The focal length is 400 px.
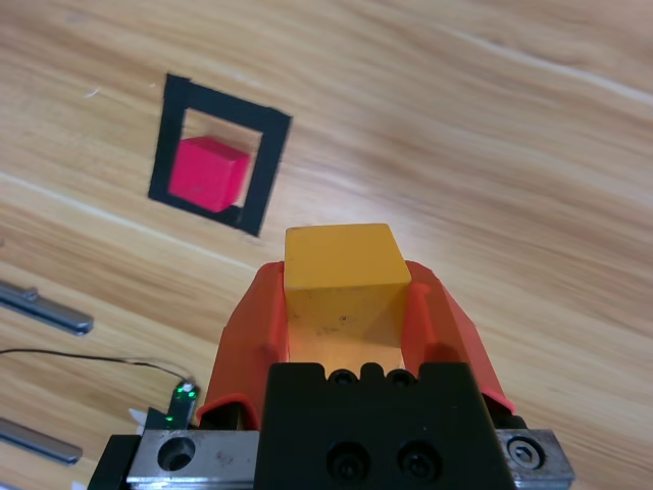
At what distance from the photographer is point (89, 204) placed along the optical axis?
0.349 metres

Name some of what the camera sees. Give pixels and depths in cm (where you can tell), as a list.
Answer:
- thin dark cable (92, 357)
- yellow cube (339, 267): 13.2 cm
- red cube (209, 172): 27.8 cm
- black tape square (267, 164): 31.1 cm

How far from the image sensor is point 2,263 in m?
0.386

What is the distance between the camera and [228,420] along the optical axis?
0.086 m

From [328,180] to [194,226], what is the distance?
0.402 feet

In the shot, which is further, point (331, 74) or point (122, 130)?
point (122, 130)

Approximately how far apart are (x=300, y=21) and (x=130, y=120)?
0.508 ft

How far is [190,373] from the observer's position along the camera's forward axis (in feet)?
1.302

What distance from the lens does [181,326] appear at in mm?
379

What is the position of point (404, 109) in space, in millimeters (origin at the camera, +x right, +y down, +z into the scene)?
(55, -102, 282)

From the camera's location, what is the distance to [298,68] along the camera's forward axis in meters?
0.284

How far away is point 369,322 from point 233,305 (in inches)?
9.81

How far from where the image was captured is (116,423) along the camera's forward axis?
0.439 m

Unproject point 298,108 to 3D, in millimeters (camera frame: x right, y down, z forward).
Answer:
(-21, -106, 293)

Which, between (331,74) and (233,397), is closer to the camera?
(233,397)

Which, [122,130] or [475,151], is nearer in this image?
[475,151]

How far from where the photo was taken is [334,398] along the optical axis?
0.076m

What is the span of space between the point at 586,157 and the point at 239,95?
0.251 metres
